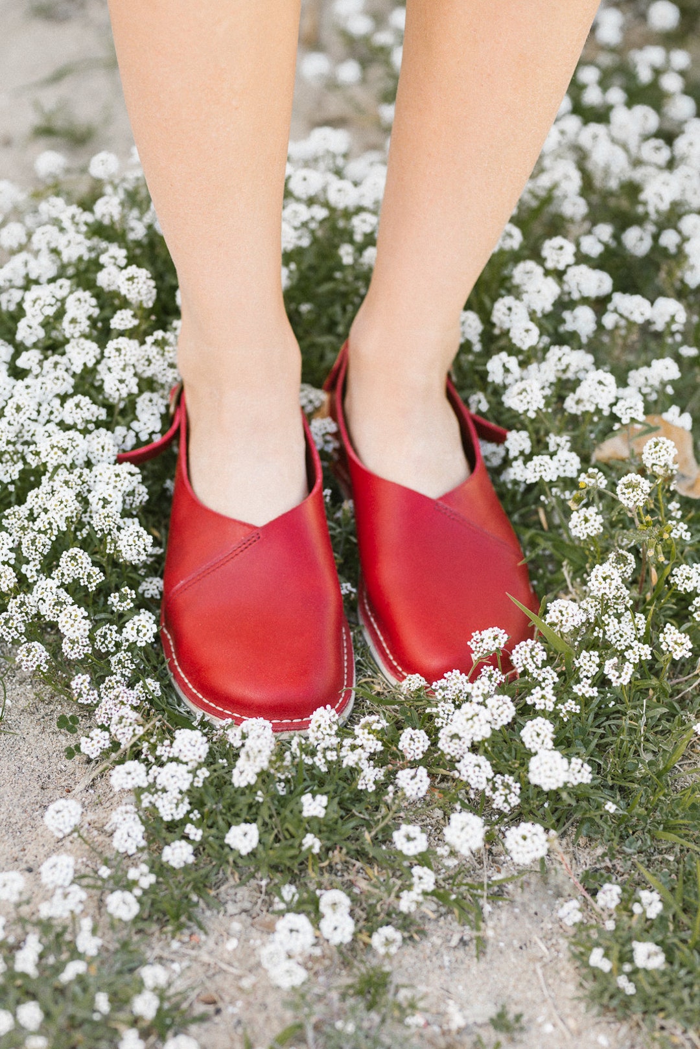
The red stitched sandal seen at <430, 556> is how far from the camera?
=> ~30.1 inches
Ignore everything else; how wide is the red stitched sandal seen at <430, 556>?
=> ~3.3 inches
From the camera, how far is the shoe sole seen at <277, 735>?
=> ~28.8 inches
